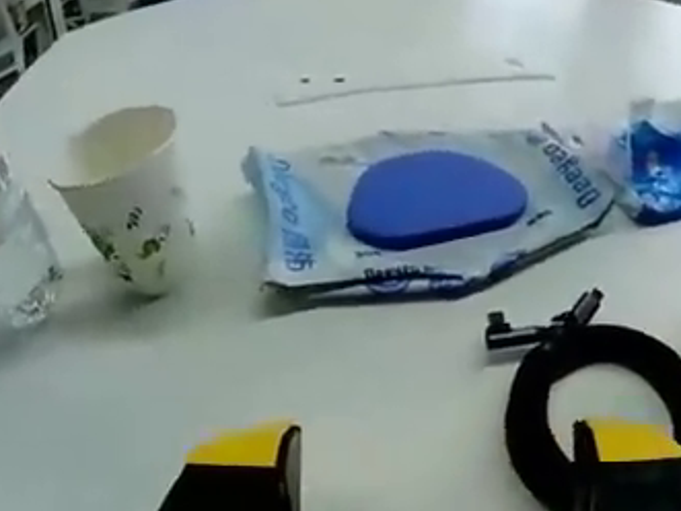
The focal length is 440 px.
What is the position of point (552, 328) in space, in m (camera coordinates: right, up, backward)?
(0.094, -0.034, -0.177)

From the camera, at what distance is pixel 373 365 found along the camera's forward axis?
19.0 cm

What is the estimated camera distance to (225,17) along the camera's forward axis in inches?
22.99

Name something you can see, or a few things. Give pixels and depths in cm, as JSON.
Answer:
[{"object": "paper cup", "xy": [130, 198], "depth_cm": 17.6}]

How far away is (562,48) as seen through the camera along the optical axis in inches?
18.13

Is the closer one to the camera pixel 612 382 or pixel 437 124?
pixel 612 382

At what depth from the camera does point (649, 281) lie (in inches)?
8.12

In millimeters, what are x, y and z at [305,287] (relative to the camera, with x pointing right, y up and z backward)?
(-17, -15, -207)

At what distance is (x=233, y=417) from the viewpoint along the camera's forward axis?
176mm

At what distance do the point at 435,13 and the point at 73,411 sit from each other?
61.9cm

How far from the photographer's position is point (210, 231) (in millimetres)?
256

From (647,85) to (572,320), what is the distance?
0.413 meters

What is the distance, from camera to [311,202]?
25.1cm

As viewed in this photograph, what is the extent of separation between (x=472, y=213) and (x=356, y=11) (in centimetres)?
46.0

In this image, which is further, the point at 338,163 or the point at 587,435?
the point at 338,163

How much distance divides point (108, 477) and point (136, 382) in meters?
0.049

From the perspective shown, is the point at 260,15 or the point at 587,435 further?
the point at 260,15

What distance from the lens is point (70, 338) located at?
207 mm
